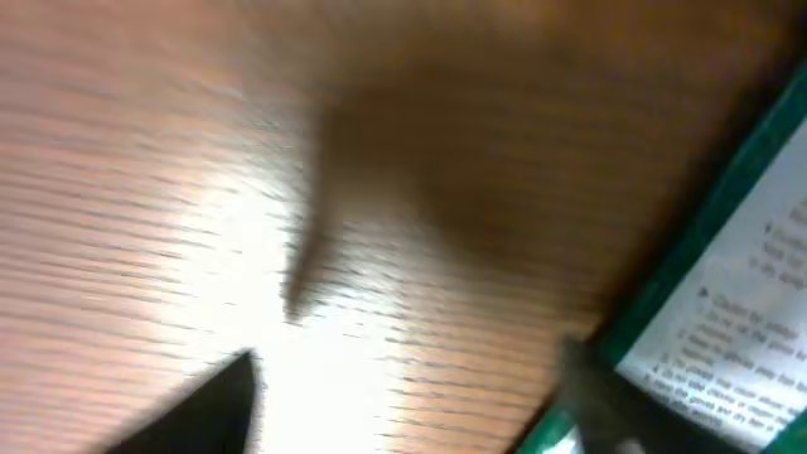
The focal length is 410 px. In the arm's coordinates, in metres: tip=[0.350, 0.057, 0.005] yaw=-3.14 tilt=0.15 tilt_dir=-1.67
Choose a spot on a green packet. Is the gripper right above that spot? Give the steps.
Green packet: at (704, 342)
Spot straight below the gripper: (398, 338)
Error right in the picture ≈ 0.071 m
Error up in the picture ≈ 0.008 m
Picture right, in the arm's axes = (cos(yaw), sin(yaw)) = (cos(-3.14), sin(-3.14)) = (-1.000, -0.002)
Picture up, in the arm's axes = (-sin(yaw), cos(yaw)) = (0.002, -1.000)
Move = error right × picture right + error up × picture up = 0.071 × (-1.000, -0.002) + 0.008 × (0.002, -1.000) = (-0.071, -0.008) m
Goal = tip + move = (0.350, 0.057) + (-0.071, -0.008) = (0.279, 0.049) m
Length of the move = √((-0.071)² + (-0.008)²) = 0.071 m
Lined up (within 0.02 m)? 0.071 ≥ 0.02, so no
